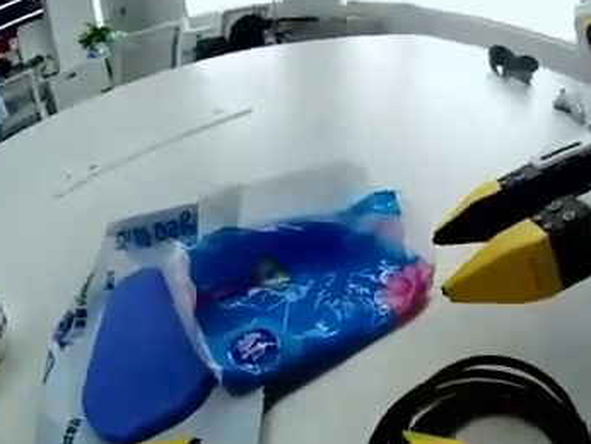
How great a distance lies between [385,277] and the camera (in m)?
0.196

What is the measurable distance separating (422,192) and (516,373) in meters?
0.182

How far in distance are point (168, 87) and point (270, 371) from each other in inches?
28.82

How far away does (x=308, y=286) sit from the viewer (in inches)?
7.34

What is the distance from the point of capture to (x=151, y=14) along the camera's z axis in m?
4.161

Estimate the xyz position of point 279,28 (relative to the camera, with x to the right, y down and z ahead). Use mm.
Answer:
(-113, -1527, 2537)

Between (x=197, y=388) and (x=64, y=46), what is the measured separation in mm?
5799

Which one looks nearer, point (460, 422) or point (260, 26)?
point (460, 422)

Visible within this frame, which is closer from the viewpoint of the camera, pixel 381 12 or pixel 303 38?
pixel 381 12

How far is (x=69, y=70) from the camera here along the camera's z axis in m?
2.281

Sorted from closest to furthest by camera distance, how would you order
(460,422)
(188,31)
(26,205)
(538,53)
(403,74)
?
(460,422)
(26,205)
(403,74)
(538,53)
(188,31)

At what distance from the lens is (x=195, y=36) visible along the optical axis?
2.765 m

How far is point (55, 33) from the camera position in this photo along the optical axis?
3.872m

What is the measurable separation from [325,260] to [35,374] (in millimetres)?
189

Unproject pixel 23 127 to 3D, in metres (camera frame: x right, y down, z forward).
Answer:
(-2.086, -0.856, 2.174)

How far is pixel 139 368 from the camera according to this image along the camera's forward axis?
0.155 meters

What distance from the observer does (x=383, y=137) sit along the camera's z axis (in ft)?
1.303

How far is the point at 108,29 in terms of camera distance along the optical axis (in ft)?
8.696

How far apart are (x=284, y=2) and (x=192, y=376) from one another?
3.275 metres

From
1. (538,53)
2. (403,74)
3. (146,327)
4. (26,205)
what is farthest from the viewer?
(538,53)

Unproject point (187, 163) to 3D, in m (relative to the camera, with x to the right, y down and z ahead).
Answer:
(-0.113, -0.065, 0.369)

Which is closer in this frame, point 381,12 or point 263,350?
point 263,350

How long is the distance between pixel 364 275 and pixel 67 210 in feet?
0.980
